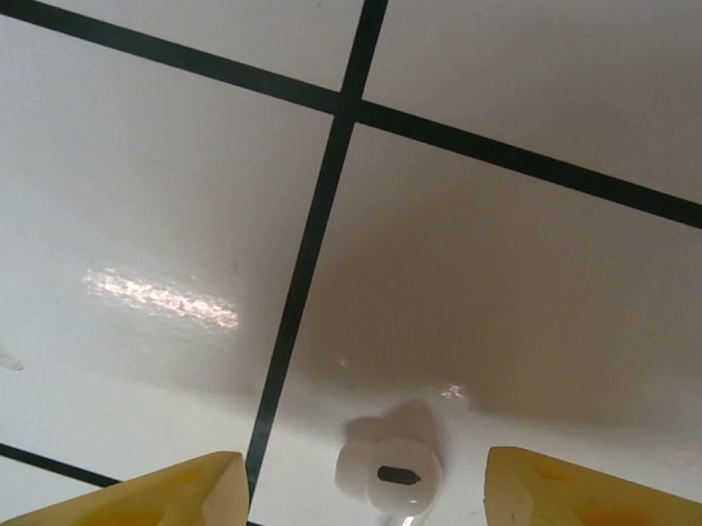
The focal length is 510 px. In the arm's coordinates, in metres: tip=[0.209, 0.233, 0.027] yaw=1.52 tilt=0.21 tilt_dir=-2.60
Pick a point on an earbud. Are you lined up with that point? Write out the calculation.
Earbud: pixel (395, 475)
Spot straight below the gripper: (373, 425)
Error right in the image ≈ 0.005 m
Error up in the image ≈ -0.006 m
Image right, in the arm's axes = (cos(yaw), sin(yaw)) = (cos(1.52), sin(1.52)) = (0.051, 0.999)
Image up, in the arm's axes = (-sin(yaw), cos(yaw)) = (-0.999, 0.051)
Move = error right · image right + error up · image up = 0.005 · (0.051, 0.999) + (-0.006) · (-0.999, 0.051) = (0.006, 0.005) m
Goal = tip + move = (0.209, 0.233) + (0.006, 0.005) = (0.215, 0.238) m
Distance to move = √(0.006² + 0.005²) = 0.008 m
Lined up (within 0.02 m)? 0.008 < 0.02, so yes
